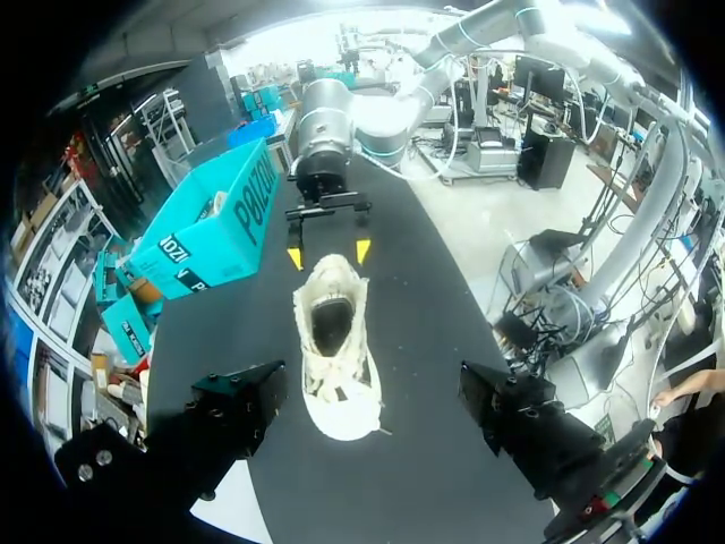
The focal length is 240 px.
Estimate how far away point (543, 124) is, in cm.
129.9
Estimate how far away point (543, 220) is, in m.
1.413
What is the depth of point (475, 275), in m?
1.192
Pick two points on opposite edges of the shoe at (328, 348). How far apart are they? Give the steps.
Physical size ≈ 7.2 cm
Edge pixels: (302, 352), (367, 344)
Size in the image = √((367 − 302)² + (352 − 344)²) = 65 px
